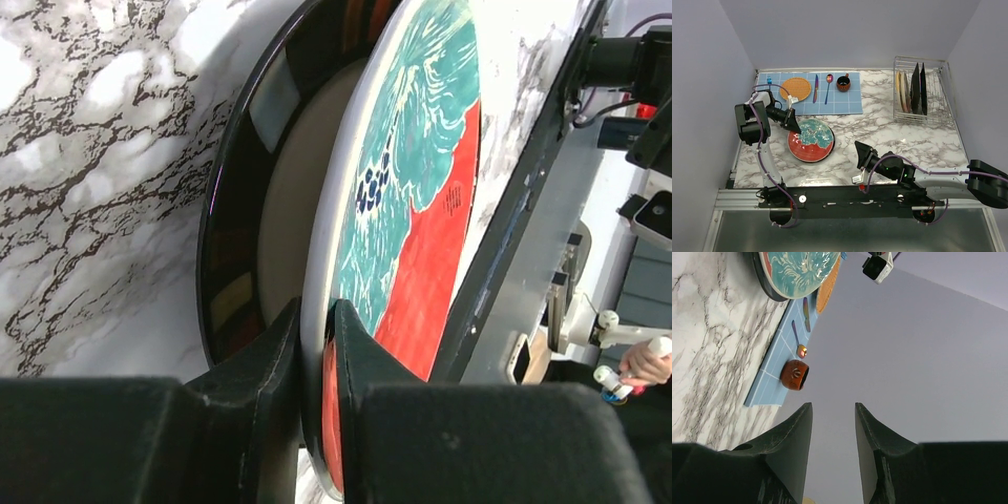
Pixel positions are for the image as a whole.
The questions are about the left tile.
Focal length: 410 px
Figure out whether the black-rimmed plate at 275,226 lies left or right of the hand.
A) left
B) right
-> A
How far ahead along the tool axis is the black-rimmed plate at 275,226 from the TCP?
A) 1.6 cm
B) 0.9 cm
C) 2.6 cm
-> C
